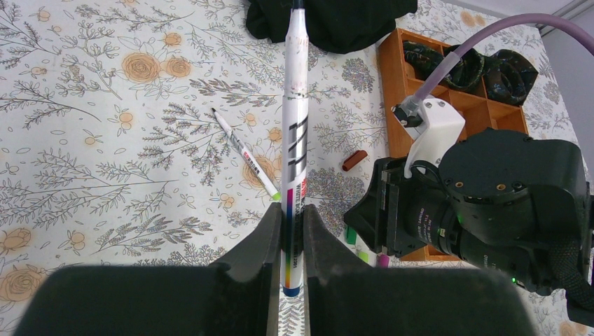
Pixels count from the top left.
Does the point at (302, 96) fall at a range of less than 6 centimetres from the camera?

No

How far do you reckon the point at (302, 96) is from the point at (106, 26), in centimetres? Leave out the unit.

35.5

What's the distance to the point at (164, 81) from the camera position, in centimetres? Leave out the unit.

35.3

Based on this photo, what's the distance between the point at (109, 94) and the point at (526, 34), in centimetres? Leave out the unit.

86.8

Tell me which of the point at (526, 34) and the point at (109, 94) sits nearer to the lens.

point at (109, 94)

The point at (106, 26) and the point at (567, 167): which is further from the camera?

point at (106, 26)

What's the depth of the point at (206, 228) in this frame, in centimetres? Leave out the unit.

32.6

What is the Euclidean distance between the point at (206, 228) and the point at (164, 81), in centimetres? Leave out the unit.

18.0

